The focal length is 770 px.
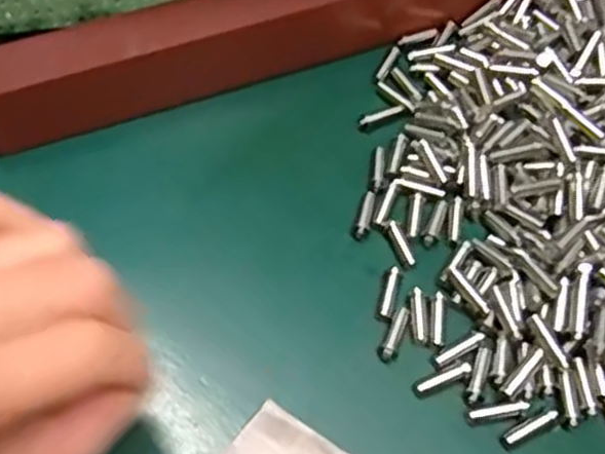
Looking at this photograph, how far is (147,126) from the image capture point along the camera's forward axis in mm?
330

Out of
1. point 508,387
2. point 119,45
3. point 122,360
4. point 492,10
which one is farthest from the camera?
point 492,10

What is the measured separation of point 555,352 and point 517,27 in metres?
0.158

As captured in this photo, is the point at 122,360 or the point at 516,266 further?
the point at 516,266

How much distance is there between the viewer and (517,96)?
33.7 centimetres

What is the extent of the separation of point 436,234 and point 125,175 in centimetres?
12.9

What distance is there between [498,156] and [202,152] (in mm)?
121

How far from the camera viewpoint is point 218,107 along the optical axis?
0.340 m

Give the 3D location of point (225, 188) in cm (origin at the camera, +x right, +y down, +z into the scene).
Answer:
(-3.2, -1.6, 31.4)

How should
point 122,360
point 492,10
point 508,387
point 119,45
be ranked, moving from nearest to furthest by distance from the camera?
point 122,360, point 508,387, point 119,45, point 492,10

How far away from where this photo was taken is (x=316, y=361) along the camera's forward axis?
1.008ft

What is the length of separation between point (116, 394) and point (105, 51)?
15.2 cm

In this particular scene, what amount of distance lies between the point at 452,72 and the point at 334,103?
0.181 feet

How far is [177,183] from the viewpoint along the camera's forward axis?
31.5cm

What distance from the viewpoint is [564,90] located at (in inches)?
13.19

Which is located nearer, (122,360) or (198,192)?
(122,360)

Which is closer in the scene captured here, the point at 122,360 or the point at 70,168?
the point at 122,360

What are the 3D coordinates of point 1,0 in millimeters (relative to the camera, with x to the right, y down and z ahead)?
(-131, -99, 323)

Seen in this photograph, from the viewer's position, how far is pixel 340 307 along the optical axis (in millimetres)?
309

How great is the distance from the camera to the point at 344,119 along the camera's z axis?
13.34 inches

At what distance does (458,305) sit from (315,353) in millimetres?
58

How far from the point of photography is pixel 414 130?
335 mm

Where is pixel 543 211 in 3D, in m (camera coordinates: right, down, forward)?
(0.095, -0.007, 0.313)
